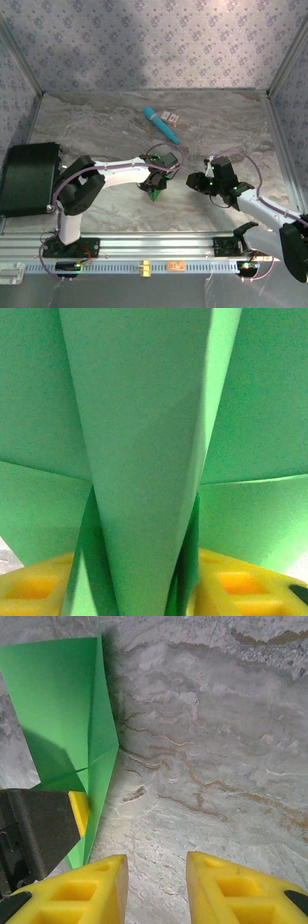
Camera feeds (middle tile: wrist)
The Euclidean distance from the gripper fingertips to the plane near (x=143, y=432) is 5.7 centimeters.
